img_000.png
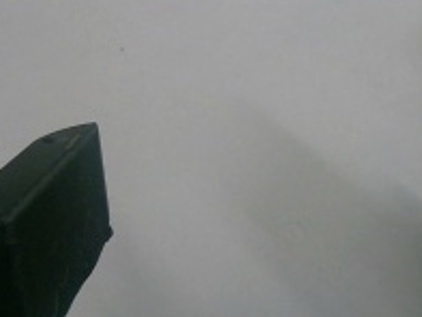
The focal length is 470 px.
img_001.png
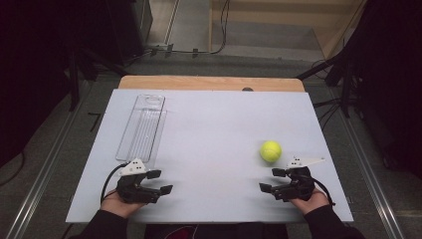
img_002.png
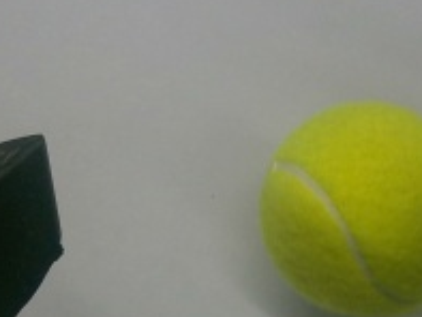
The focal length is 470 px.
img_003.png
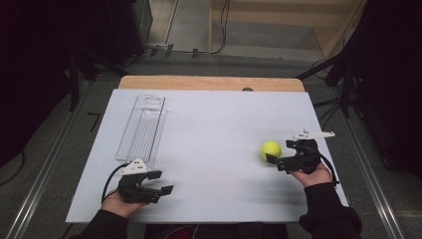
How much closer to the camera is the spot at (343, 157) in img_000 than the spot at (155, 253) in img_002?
5.7 cm
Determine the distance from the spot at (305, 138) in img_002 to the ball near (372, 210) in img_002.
3.0 cm
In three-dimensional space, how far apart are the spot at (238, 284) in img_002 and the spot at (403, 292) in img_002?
7.1 cm
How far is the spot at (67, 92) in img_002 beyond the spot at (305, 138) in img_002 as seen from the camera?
11.7 cm
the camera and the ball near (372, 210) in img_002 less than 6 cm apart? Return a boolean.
false
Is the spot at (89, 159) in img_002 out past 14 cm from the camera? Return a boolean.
true
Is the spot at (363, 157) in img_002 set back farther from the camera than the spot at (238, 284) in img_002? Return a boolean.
false
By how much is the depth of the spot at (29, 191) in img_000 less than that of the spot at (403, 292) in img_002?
4.5 cm
